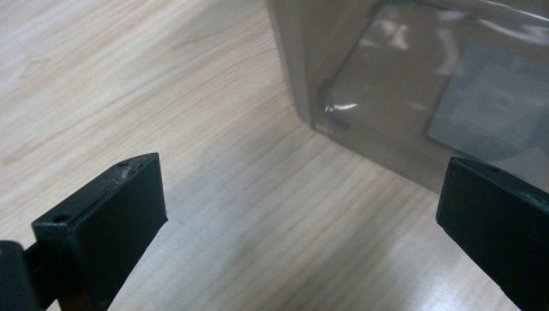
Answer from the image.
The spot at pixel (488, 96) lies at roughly 15 cm from the camera.
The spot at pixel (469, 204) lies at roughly 8 cm from the camera.
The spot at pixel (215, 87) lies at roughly 17 cm from the camera.
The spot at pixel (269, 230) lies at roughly 13 cm from the camera.
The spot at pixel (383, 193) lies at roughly 13 cm from the camera.
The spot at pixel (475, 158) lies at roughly 14 cm from the camera.
